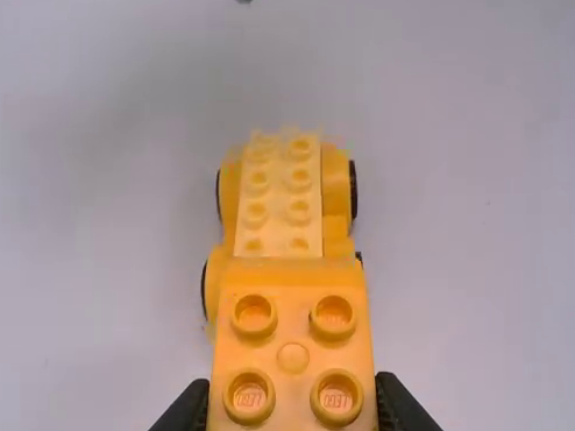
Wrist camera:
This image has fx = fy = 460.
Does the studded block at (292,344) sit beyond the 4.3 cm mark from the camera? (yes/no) Yes.
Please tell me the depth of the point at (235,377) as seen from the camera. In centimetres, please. About 8.4 cm from the camera.
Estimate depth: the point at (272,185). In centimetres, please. Maybe 17.4 cm.
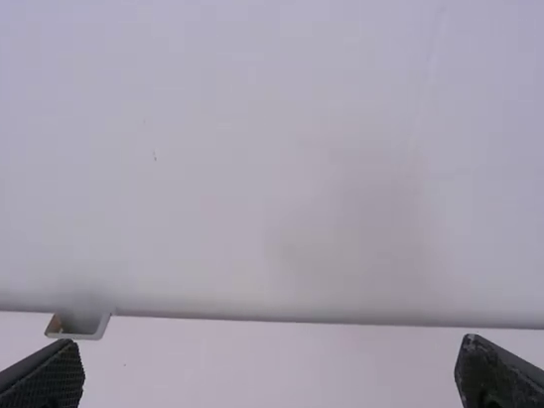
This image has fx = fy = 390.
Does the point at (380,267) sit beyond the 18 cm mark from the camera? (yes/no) Yes.
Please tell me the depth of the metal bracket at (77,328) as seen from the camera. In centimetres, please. About 45.9 cm from the camera.
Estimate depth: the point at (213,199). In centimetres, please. Maybe 34.9 cm.
